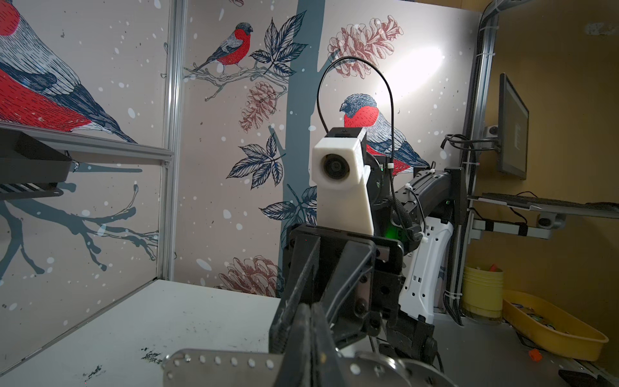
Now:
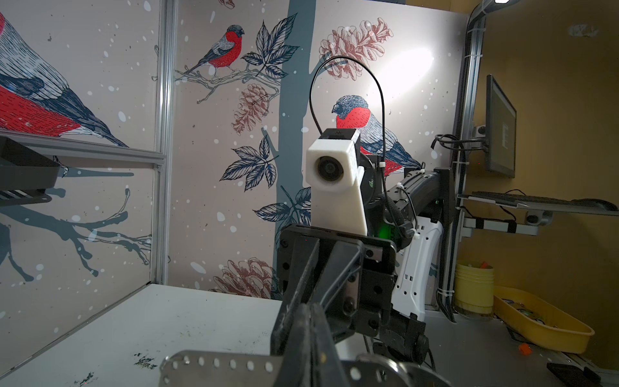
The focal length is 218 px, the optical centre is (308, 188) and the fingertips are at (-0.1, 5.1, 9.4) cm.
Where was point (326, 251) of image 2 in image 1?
[336, 251]
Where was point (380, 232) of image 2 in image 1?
[387, 232]
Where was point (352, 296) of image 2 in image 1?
[364, 298]
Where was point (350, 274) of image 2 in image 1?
[362, 274]
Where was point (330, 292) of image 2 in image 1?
[342, 293]
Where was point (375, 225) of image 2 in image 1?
[382, 225]
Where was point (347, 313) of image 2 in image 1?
[358, 315]
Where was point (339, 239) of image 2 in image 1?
[350, 239]
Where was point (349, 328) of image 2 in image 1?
[361, 331]
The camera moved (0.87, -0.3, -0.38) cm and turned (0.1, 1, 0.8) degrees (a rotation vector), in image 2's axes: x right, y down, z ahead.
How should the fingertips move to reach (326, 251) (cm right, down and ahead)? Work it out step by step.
Same point in image 1: (336, 251)
Lens distortion: small
With the camera's turn undone = (336, 251) rotated by (-0.1, -1, -0.8) degrees = (333, 251)
Disparity in x = 333 − 326 = 7 px, too small to triangulate
Depth ≈ 17.8 cm
Right of the camera ≈ 1.5 cm
Down from the camera ≈ 4.8 cm
From the fingertips = (right, down, depth) − fingertips = (1.5, 4.8, 17.8) − (-0.1, 5.1, 9.4) = (1.6, -0.3, 8.4) cm
Between the fingers? no
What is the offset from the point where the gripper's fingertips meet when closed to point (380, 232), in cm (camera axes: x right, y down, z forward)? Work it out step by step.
Same point in image 1: (387, 232)
Lens distortion: small
With the camera's turn undone = (387, 232) rotated by (-0.1, -1, -0.8) degrees = (383, 231)
Disparity in x = 383 − 380 = 3 px, too small to triangulate
Depth ≈ 28.5 cm
Right of the camera ≈ 9.5 cm
Down from the camera ≈ 5.3 cm
From the fingertips = (right, down, depth) − fingertips = (9.5, 5.3, 28.5) − (-0.1, 5.1, 9.4) = (9.6, 0.2, 19.1) cm
Between the fingers? no
